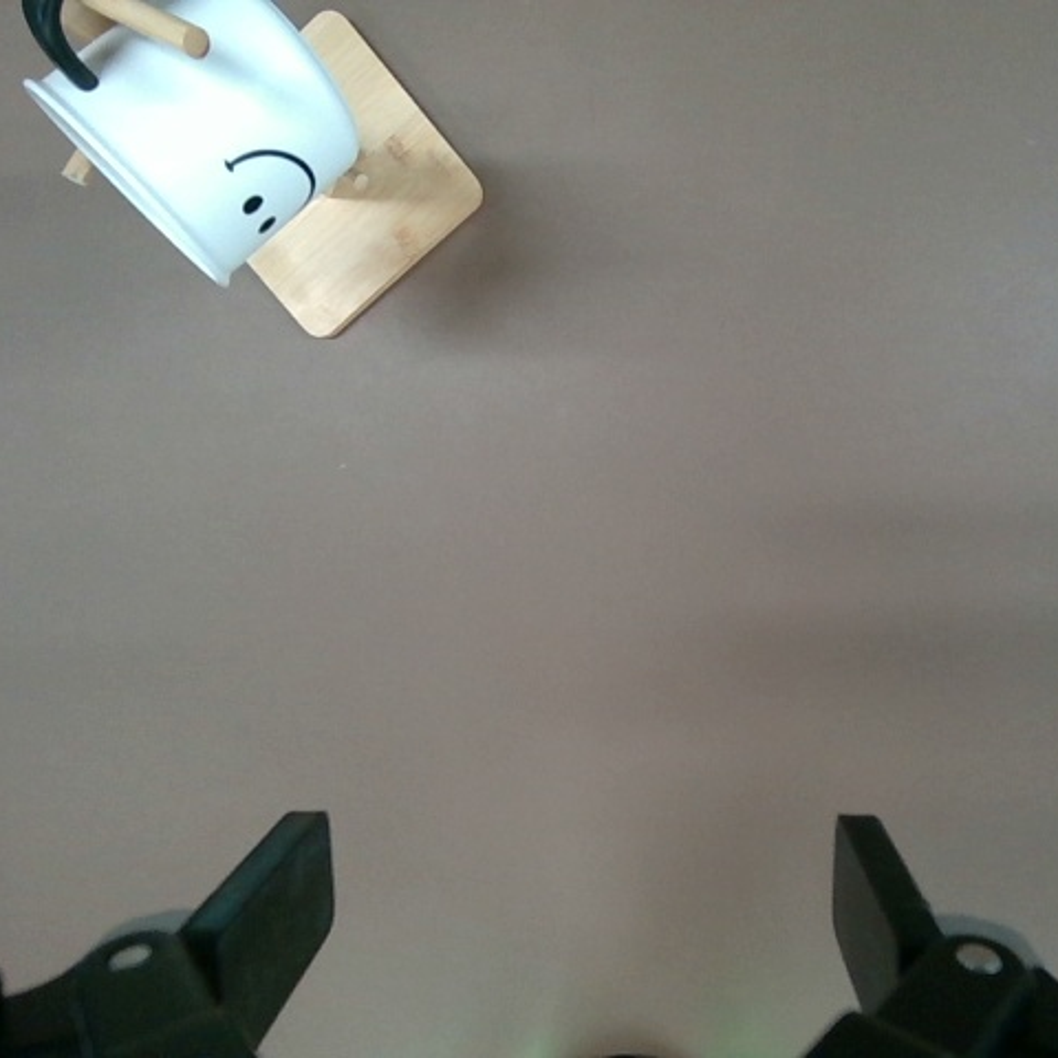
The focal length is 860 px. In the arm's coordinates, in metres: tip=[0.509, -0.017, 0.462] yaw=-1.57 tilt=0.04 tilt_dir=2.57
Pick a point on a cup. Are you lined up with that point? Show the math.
Cup: pixel (221, 142)
Where the gripper would land: (636, 547)
Offset right in the image ~ -0.144 m
Offset up in the image ~ 0.194 m
Image right, in the arm's axes = (cos(yaw), sin(yaw)) = (cos(-1.57), sin(-1.57)) = (0.001, -1.000)
Image up, in the arm's axes = (-sin(yaw), cos(yaw)) = (1.000, 0.001)
Move = offset right * image right + offset up * image up = -0.144 * (0.001, -1.000) + 0.194 * (1.000, 0.001) = (0.194, 0.144) m
New position = tip + move = (0.509, -0.017) + (0.194, 0.144) = (0.703, 0.127) m
Distance to move = sqrt(0.194**2 + 0.144**2) = 0.242 m
Lined up (within 0.02 m)? 0.242 >= 0.02, so no
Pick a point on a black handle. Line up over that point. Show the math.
Black handle: pixel (54, 49)
Where the gripper would land: (636, 547)
Offset right in the image ~ -0.182 m
Offset up in the image ~ 0.214 m
Image right, in the arm's axes = (cos(yaw), sin(yaw)) = (cos(-1.57), sin(-1.57)) = (0.001, -1.000)
Image up, in the arm's axes = (-sin(yaw), cos(yaw)) = (1.000, 0.001)
Move = offset right * image right + offset up * image up = -0.182 * (0.001, -1.000) + 0.214 * (1.000, 0.001) = (0.214, 0.182) m
New position = tip + move = (0.509, -0.017) + (0.214, 0.182) = (0.723, 0.165) m
Distance to move = sqrt(0.214**2 + 0.182**2) = 0.281 m
Already lined up (within 0.02 m)? 0.281 >= 0.02, so no
